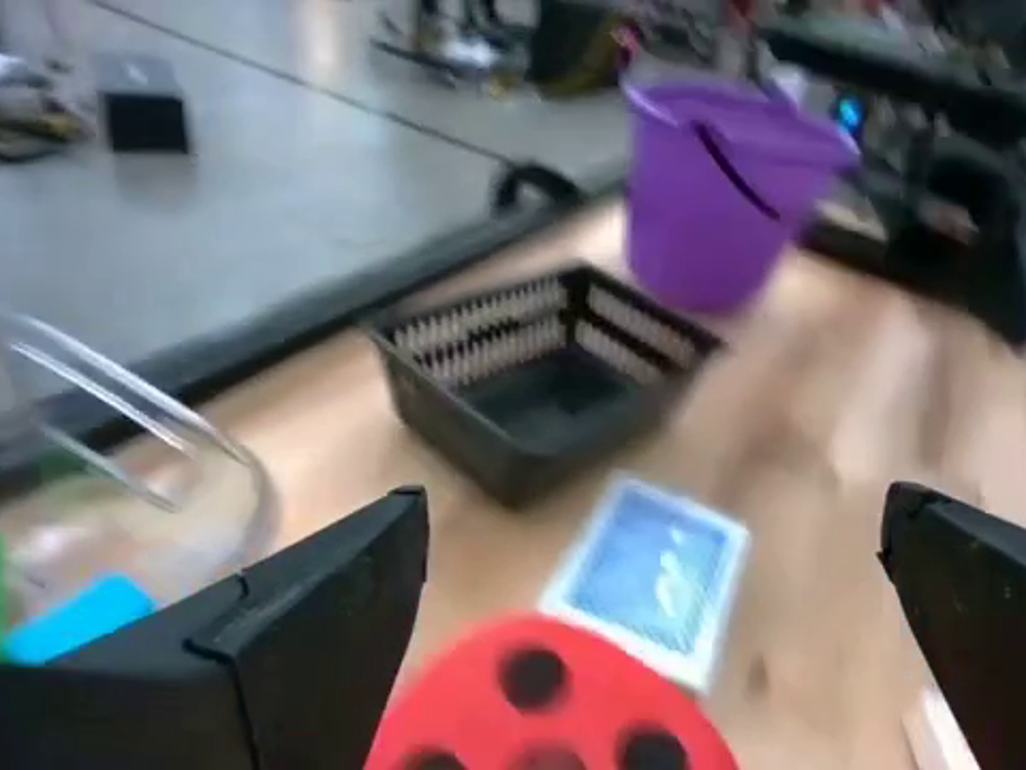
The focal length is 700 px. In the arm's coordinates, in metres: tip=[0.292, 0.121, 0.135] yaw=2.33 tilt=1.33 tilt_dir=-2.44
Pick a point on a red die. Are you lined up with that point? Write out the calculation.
Red die: pixel (552, 696)
Where the gripper would land if lowered vertically: (583, 749)
Gap right in the image ≈ -0.007 m
Gap up in the image ≈ 0.011 m
Image right, in the arm's axes = (cos(yaw), sin(yaw)) = (cos(2.33), sin(2.33)) = (-0.688, 0.725)
Image up, in the arm's axes = (-sin(yaw), cos(yaw)) = (-0.725, -0.688)
Move = gap right * image right + gap up * image up = -0.007 * (-0.688, 0.725) + 0.011 * (-0.725, -0.688) = (-0.003, -0.013) m
Goal = tip + move = (0.292, 0.121) + (-0.003, -0.013) = (0.289, 0.108) m
Length of the move = sqrt((-0.003)^2 + (-0.013)^2) = 0.013 m
Lined up (within 0.02 m)? 0.013 < 0.02, so yes
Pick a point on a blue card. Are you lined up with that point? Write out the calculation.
Blue card: pixel (646, 565)
Where the gripper would land if lowered vertically: (583, 749)
Gap right in the image ≈ 0.035 m
Gap up in the image ≈ 0.112 m
Image right, in the arm's axes = (cos(yaw), sin(yaw)) = (cos(2.33), sin(2.33)) = (-0.688, 0.725)
Image up, in the arm's axes = (-sin(yaw), cos(yaw)) = (-0.725, -0.688)
Move = gap right * image right + gap up * image up = 0.035 * (-0.688, 0.725) + 0.112 * (-0.725, -0.688) = (-0.105, -0.052) m
Goal = tip + move = (0.292, 0.121) + (-0.105, -0.052) = (0.187, 0.069) m
Length of the move = sqrt((-0.105)^2 + (-0.052)^2) = 0.117 m
Lined up (within 0.02 m)? 0.117 >= 0.02, so no
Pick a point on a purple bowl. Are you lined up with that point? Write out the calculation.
Purple bowl: pixel (721, 180)
Where the gripper would land if lowered vertically: (583, 749)
Gap right in the image ≈ 0.076 m
Gap up in the image ≈ 0.350 m
Image right, in the arm's axes = (cos(yaw), sin(yaw)) = (cos(2.33), sin(2.33)) = (-0.688, 0.725)
Image up, in the arm's axes = (-sin(yaw), cos(yaw)) = (-0.725, -0.688)
Move = gap right * image right + gap up * image up = 0.076 * (-0.688, 0.725) + 0.350 * (-0.725, -0.688) = (-0.306, -0.186) m
Goal = tip + move = (0.292, 0.121) + (-0.306, -0.186) = (-0.014, -0.065) m
Length of the move = sqrt((-0.306)^2 + (-0.186)^2) = 0.358 m
Lined up (within 0.02 m)? 0.358 >= 0.02, so no
